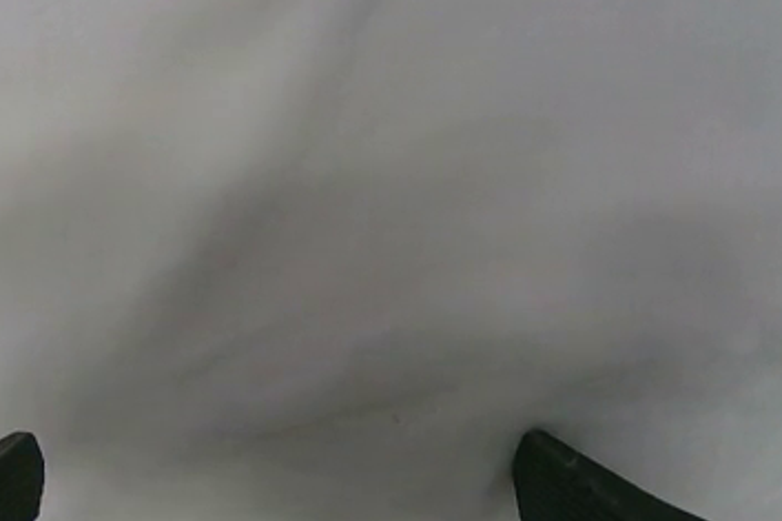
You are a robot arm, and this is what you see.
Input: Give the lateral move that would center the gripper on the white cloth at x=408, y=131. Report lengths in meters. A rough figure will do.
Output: right: 0.02
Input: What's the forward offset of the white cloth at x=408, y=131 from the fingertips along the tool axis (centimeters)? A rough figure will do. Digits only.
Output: 3
